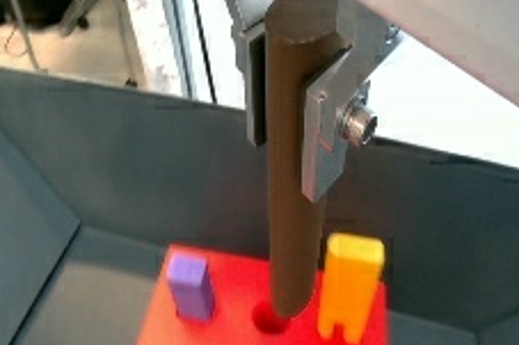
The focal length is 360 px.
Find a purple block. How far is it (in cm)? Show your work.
Position in the image: (188, 277)
Edges: (172, 290), (208, 283)
Apparent span = √((208 − 172)² + (290 − 283)²) = 37 px
True span ≈ 3.3 cm
Distance = focal length × true span ÷ apparent span = 360 × 3.3 ÷ 37 = 32.1 cm
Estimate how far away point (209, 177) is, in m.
0.383
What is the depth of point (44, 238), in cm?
42.5
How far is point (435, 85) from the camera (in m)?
0.353
